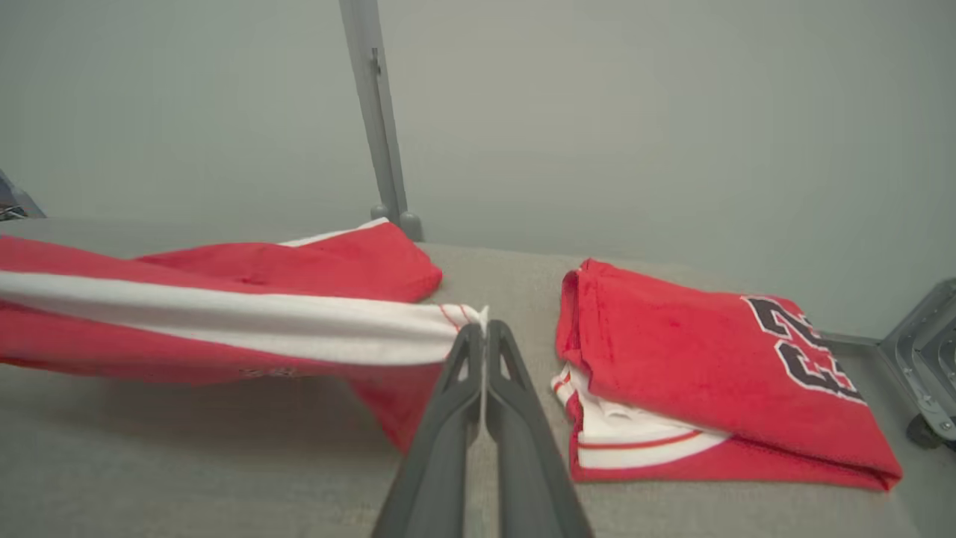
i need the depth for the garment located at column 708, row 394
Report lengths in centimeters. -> Around 22.1cm.
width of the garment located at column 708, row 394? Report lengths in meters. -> Approximately 0.204m.
